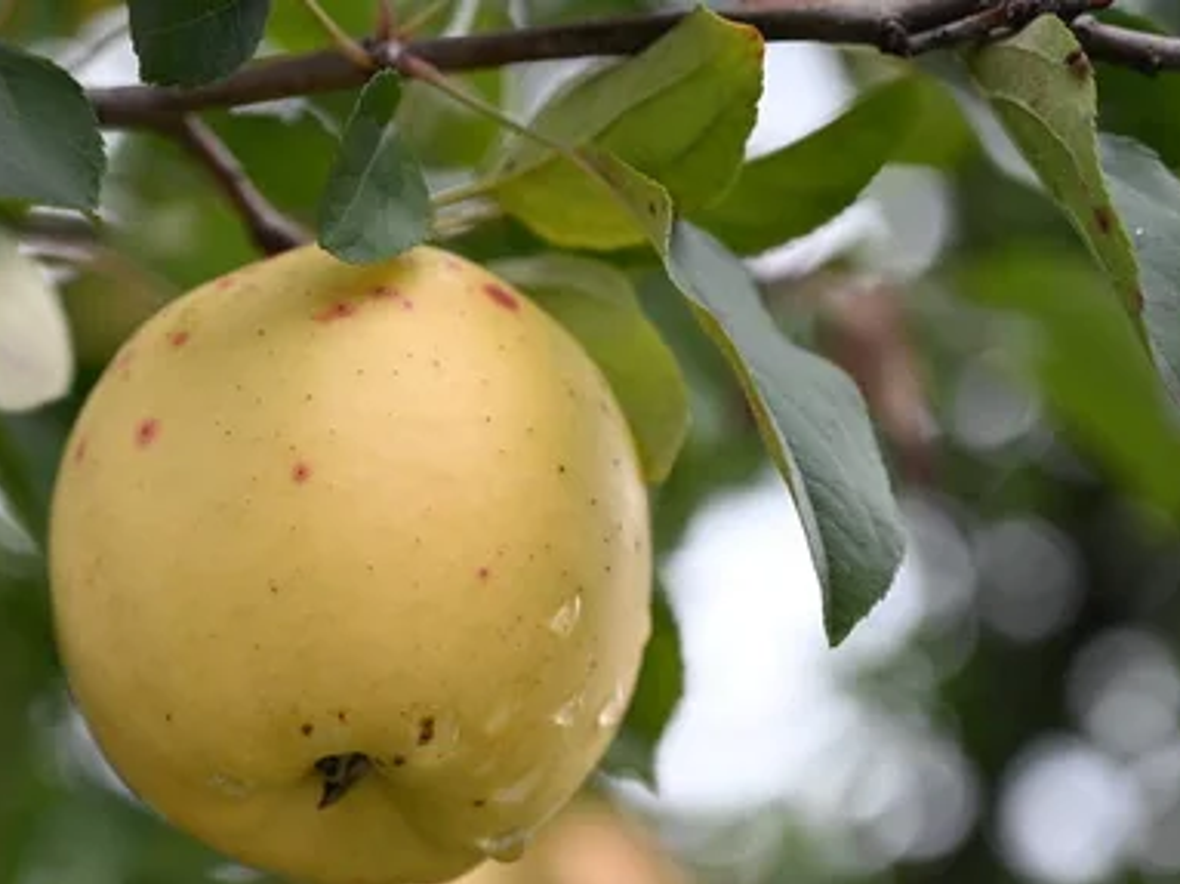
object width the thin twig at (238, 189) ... 4 millimeters
